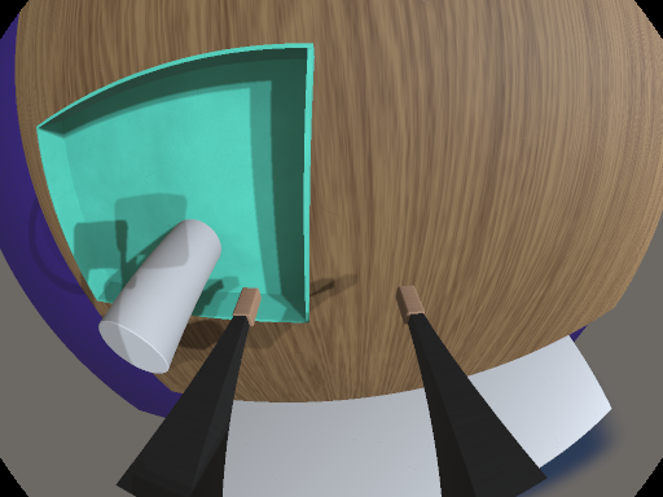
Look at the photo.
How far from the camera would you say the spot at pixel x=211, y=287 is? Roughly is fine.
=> Roughly 17 cm
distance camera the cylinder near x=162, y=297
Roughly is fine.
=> Roughly 9 cm
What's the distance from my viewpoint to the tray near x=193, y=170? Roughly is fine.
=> Roughly 12 cm
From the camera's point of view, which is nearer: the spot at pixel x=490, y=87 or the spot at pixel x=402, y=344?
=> The spot at pixel x=490, y=87
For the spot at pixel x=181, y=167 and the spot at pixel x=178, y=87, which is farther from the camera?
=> The spot at pixel x=181, y=167
